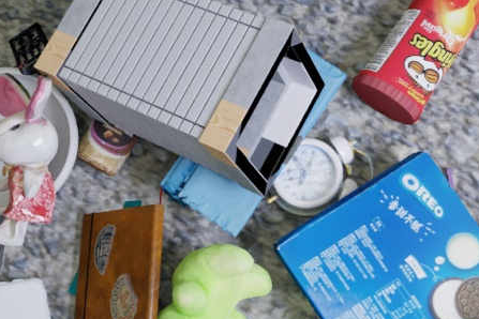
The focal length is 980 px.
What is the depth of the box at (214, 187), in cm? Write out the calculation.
Opposite edges: (311, 51), (198, 213)
Physical span ≈ 22.9 cm
Apparent span = √((311 - 198)² + (213 - 51)²) = 198 px
Distance = focal length × physical span / apparent span = 980 × 22.9 / 198 = 113.3 cm
